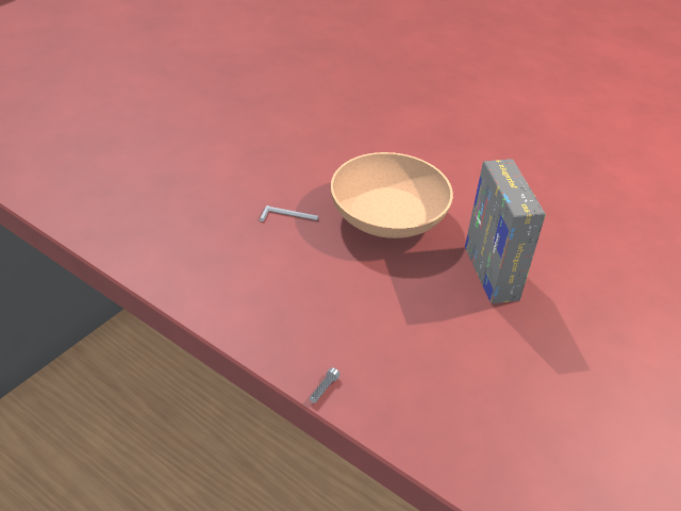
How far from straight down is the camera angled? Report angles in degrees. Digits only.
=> 47
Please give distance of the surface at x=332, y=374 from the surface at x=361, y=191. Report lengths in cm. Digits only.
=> 22
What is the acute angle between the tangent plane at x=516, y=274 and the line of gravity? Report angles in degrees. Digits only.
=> 0
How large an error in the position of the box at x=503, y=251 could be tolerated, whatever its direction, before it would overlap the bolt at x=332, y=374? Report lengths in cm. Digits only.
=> 15
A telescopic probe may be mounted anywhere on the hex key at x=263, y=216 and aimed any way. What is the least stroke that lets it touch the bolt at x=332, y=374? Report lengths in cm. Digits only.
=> 18
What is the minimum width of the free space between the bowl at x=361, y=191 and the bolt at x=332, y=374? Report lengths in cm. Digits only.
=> 14
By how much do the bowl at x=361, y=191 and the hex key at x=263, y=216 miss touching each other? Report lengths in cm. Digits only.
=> 2
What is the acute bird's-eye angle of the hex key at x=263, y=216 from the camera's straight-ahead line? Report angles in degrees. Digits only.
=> 80
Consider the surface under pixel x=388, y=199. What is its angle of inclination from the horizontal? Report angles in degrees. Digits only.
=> 0
